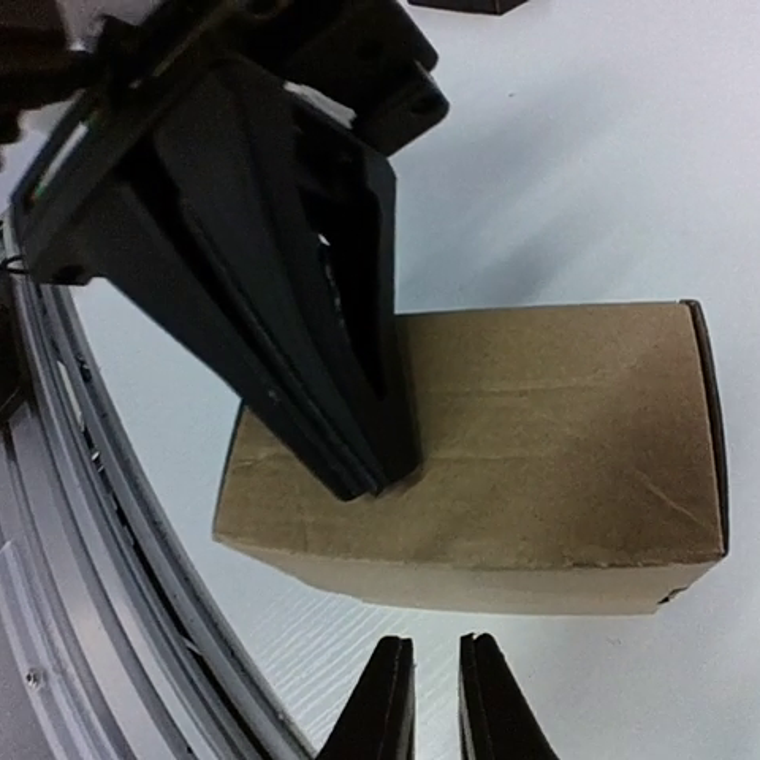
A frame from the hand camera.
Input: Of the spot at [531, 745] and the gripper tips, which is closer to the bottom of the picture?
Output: the spot at [531, 745]
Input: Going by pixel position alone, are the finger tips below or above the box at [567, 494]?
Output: below
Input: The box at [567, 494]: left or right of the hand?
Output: right
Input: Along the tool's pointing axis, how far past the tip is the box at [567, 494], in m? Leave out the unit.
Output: 0.018
